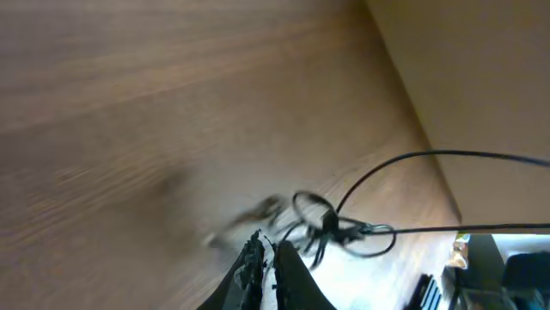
What is the depth value of pixel (186, 51), in centimetres? Roughly is fine. Don't use digits.
forty-one centimetres

please estimate depth for pixel (149, 207)
[centimetres] Roughly is fine. Don't use digits.
thirty-three centimetres

I wonder if pixel (412, 85) is further away from the camera than pixel (363, 110).
yes

What distance is pixel (439, 94) from the camera at, in centimetres? Roughly is fine. Don't use digits.
eighty-two centimetres

